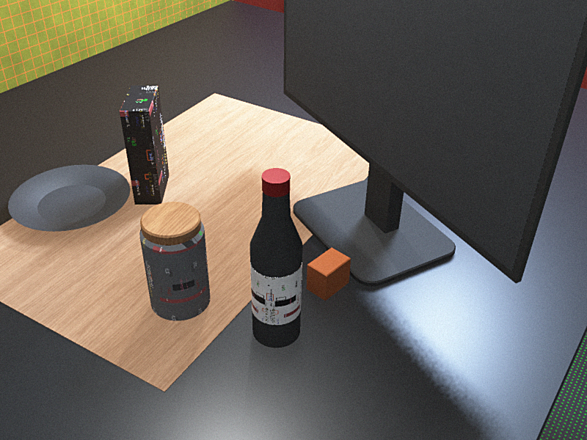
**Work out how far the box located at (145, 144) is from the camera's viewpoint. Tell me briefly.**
About 94.9 cm.

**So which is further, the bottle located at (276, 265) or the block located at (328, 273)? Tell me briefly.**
The block is farther.

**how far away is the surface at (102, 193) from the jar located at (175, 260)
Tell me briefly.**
I'd say 34.6 cm.

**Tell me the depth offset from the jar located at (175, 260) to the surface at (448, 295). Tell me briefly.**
11.4 cm farther.

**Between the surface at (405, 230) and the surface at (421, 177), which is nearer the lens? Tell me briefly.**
The surface at (421, 177) is closest.

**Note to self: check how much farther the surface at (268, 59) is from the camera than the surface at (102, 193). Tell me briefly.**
The surface at (268, 59) sits 45.7 cm further back.

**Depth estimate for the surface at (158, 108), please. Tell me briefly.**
Somewhere near 98.4 cm.

